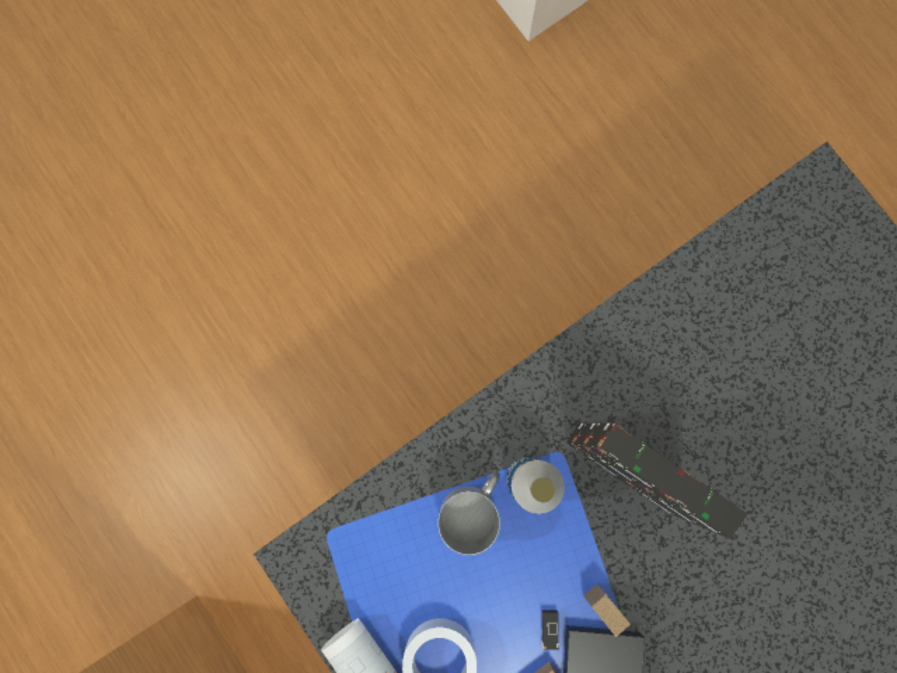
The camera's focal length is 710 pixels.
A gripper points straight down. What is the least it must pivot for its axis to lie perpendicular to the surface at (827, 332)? 0°
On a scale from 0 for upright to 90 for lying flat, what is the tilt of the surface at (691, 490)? 90°
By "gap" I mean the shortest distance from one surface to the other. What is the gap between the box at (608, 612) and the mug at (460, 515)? 6 in
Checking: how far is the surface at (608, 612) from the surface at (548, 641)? 4 in
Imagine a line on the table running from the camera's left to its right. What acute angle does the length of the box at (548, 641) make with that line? 90°
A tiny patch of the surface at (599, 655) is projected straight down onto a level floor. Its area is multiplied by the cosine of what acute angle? 0°
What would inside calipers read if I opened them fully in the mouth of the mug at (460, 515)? 3 in
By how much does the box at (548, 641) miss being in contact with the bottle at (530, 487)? 6 in
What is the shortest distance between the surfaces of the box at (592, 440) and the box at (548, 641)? 8 in
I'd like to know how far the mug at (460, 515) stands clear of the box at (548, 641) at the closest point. 5 in
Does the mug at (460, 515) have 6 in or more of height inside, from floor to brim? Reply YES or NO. NO
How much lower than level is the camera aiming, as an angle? 83°
